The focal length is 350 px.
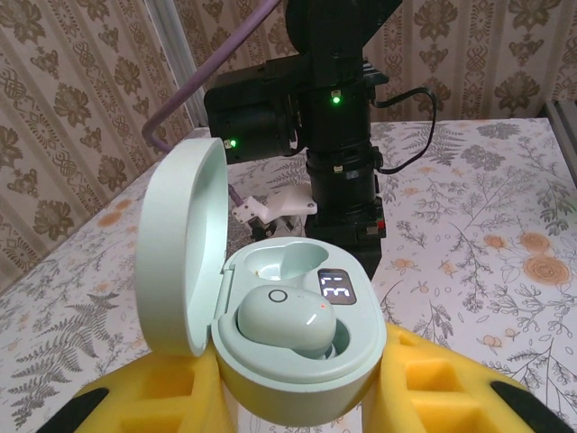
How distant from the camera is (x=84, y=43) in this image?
1.985 feet

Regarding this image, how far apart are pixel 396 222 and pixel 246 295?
0.391 meters

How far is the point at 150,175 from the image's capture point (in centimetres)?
68.3

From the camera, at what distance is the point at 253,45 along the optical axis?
73.1 centimetres

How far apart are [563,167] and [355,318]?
1.726 feet

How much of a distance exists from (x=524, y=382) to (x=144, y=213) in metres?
0.322

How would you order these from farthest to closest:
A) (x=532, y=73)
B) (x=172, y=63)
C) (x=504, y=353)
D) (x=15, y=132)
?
1. (x=172, y=63)
2. (x=532, y=73)
3. (x=15, y=132)
4. (x=504, y=353)

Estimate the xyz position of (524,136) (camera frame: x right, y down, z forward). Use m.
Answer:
(0.360, -0.124, 0.538)

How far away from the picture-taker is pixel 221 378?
0.234 ft

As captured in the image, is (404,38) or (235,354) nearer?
(235,354)

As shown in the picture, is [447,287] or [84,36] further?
[84,36]

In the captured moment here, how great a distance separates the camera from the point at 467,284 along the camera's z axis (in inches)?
13.84

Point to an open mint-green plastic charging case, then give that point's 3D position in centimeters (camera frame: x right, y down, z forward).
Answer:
(290, 393), at (0.0, 3.2, 6.4)

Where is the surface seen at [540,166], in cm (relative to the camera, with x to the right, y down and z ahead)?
(33.9, -6.9, 47.4)

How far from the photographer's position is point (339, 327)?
3.07 inches

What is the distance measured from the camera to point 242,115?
0.873ft

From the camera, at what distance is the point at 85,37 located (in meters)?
0.606

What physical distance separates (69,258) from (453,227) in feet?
1.756
